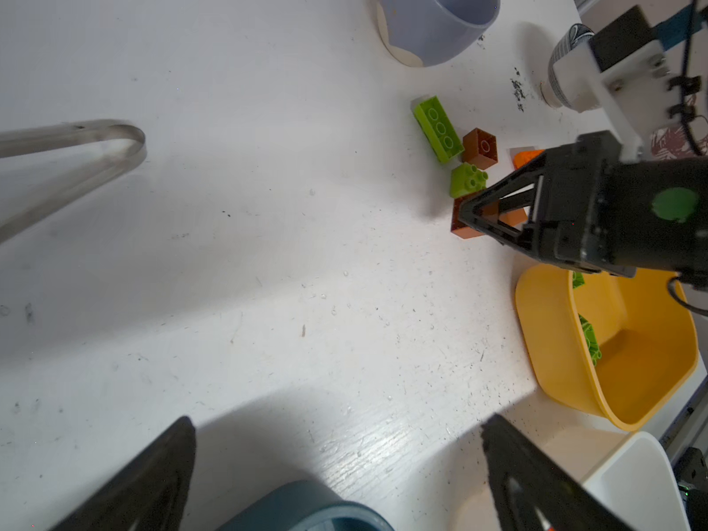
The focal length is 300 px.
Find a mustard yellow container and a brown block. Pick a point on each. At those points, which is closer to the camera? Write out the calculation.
Mustard yellow container: pixel (642, 325), depth ≈ 40.1 cm
Brown block: pixel (480, 142), depth ≈ 32.9 cm
Comparison: 32.9 < 40.1
Answer: brown block
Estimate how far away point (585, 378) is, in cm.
26.9
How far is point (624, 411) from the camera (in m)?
0.292
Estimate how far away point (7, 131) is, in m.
0.174
